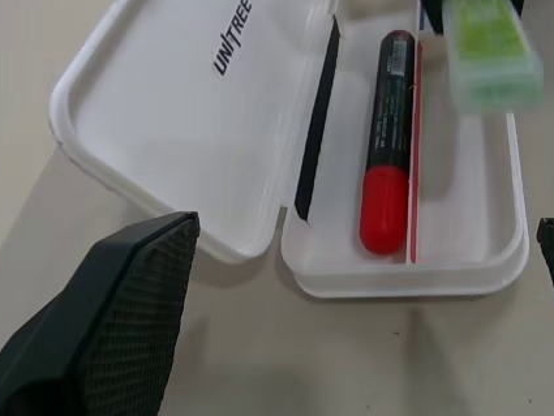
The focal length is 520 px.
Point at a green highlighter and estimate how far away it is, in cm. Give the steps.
Position in the image: (495, 72)
Opposite edges: (448, 41), (523, 33)
Span in pixels = sqrt((523 - 448)^2 + (41 - 33)^2) = 75 px
Actual span ≈ 2.2 cm
Distance = focal length * actual span / span in pixels = 520 * 2.2 / 75 = 15.3 cm
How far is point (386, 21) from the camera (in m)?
0.264
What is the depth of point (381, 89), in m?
0.216
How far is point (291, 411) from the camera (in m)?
0.157
